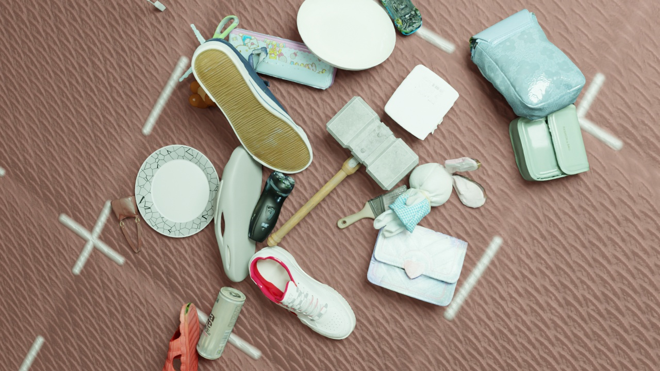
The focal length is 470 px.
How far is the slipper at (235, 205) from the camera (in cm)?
91.7
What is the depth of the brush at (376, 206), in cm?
90.1
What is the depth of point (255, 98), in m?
0.816
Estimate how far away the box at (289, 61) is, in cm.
91.0
